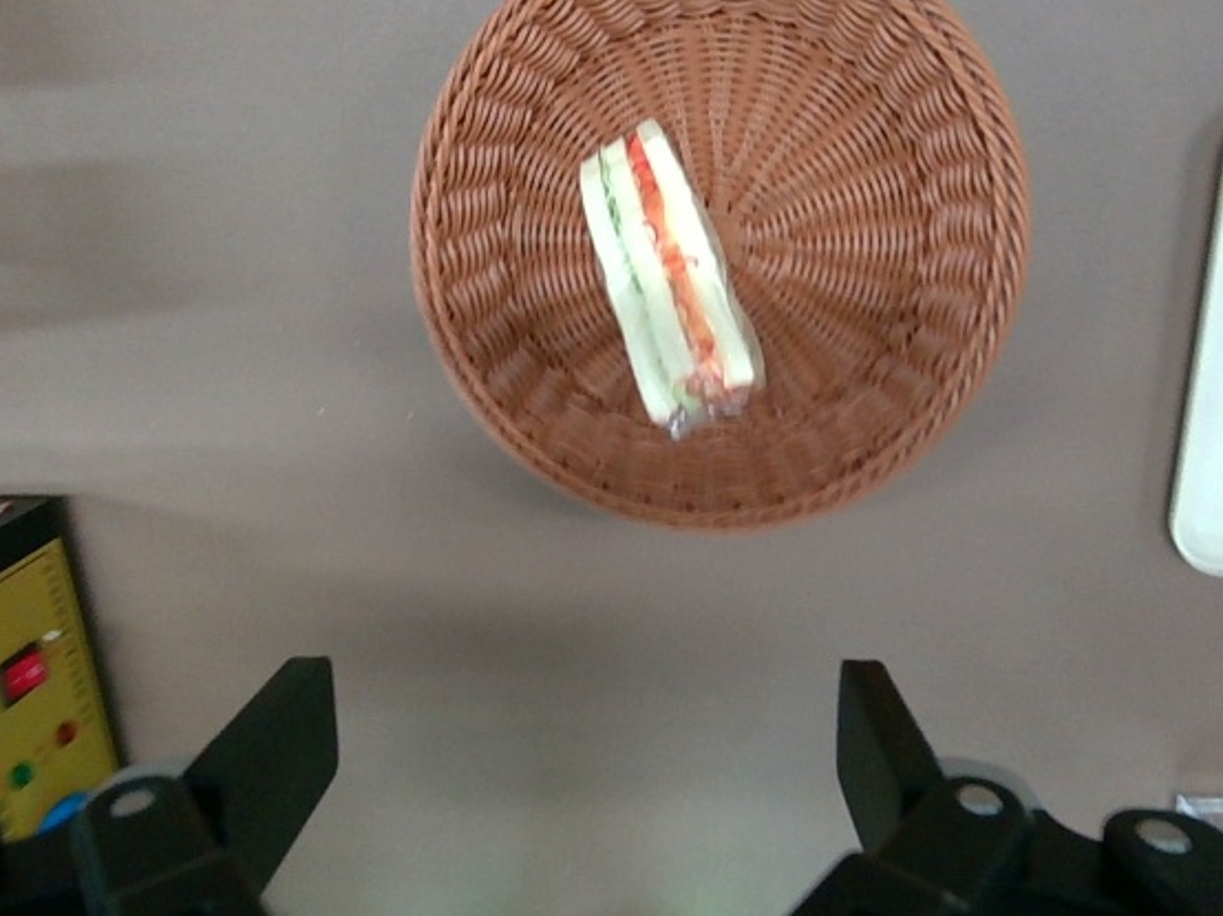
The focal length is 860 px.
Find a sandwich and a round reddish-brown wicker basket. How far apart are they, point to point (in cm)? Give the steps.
Sandwich: at (667, 274), depth ≈ 36.9 cm
Round reddish-brown wicker basket: at (873, 100), depth ≈ 42.3 cm
Difference in the image plane ≈ 13.9 cm
Depth difference = 42.3 - 36.9 = 5.4 cm
Distance = √(difference in the image plane² + depth difference²) = √(13.9² + 5.4²) = 14.9 cm
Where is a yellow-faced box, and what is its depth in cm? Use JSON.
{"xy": [23, 685], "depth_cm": 49.2}
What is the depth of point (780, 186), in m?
0.434
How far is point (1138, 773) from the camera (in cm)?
54.3
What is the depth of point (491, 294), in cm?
45.1
